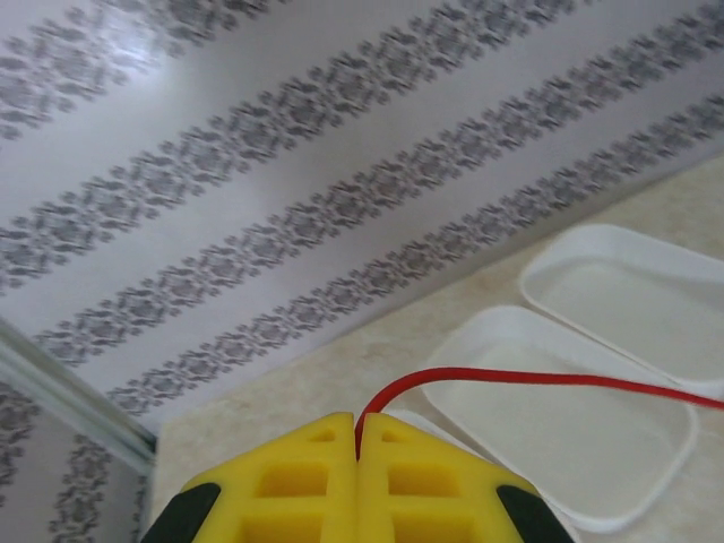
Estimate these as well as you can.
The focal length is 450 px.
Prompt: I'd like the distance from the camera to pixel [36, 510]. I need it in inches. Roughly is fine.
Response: 20 in

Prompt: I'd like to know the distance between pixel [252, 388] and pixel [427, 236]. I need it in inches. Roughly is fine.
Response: 14 in

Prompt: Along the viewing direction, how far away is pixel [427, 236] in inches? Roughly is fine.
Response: 25 in

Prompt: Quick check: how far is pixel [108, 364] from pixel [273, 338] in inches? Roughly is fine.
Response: 9 in

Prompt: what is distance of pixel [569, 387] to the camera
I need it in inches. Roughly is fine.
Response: 20 in

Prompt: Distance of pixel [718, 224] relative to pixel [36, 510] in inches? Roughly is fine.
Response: 36 in

